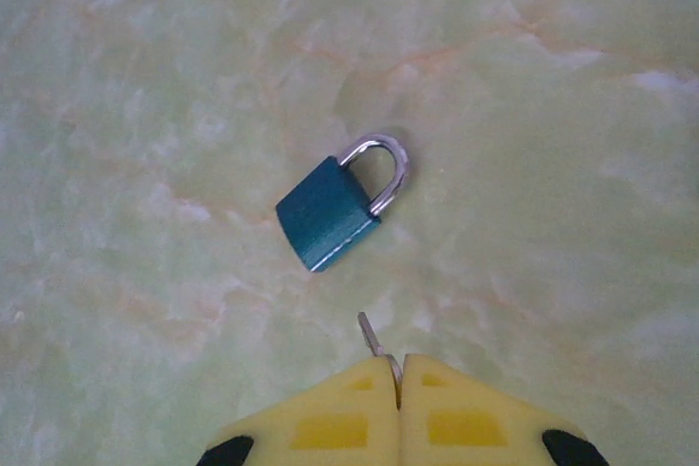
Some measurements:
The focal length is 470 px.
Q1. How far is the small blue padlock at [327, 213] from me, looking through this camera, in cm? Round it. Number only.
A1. 13

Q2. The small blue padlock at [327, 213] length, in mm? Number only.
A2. 41

